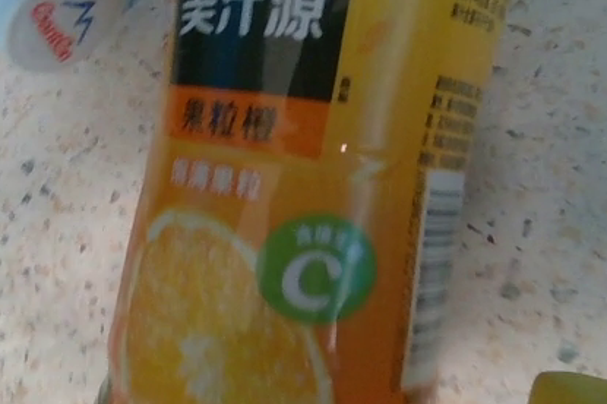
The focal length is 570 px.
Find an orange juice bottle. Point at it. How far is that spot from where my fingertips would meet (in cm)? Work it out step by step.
Where the fingertips would meet: at (259, 403), depth ≈ 9.3 cm
Orange juice bottle: at (293, 201), depth ≈ 7.9 cm
Ahead = object depth − fingertip depth = 7.9 − 9.3 = -1.4 cm
Right of the fingertips ≈ 0.4 cm
Down from the fingertips ≈ -3.3 cm
Total distance = √(ahead² + right² + down²) = √((-1.4)² + 0.4² + (-3.3)²) = 3.6 cm
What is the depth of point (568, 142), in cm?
12.0
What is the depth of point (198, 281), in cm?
8.2
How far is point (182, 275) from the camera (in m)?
0.084
